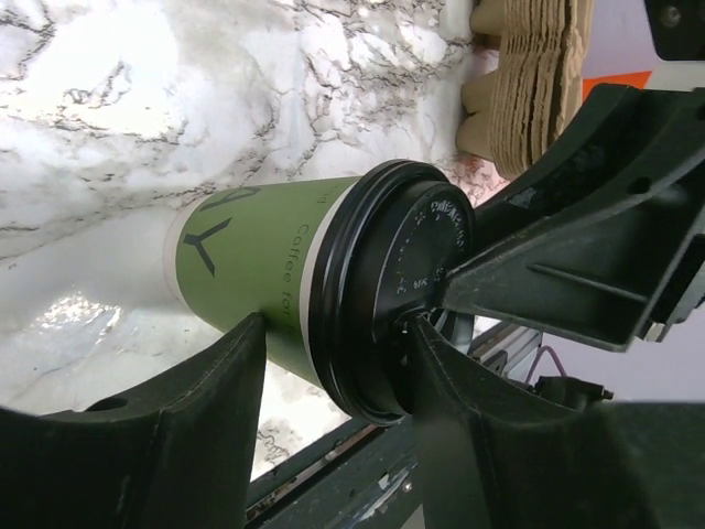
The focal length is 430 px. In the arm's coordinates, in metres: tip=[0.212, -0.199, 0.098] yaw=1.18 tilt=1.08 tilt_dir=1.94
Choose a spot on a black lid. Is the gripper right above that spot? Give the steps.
Black lid: pixel (397, 287)
Spot straight below the gripper: (186, 285)
Gap right in the image ≈ -0.001 m
Gap up in the image ≈ 0.017 m
Image right, in the arm's axes = (cos(yaw), sin(yaw)) = (cos(1.18), sin(1.18)) = (0.381, 0.925)
Image up, in the arm's axes = (-sin(yaw), cos(yaw)) = (-0.925, 0.381)
Move = gap right · image right + gap up · image up = -0.001 · (0.381, 0.925) + 0.017 · (-0.925, 0.381) = (-0.016, 0.006) m
Target = tip + move = (0.212, -0.199) + (-0.016, 0.006) = (0.196, -0.193) m
Distance to move = √((-0.016)² + 0.006²) = 0.017 m
Lined up (within 0.02 m)? 0.017 < 0.02, so yes
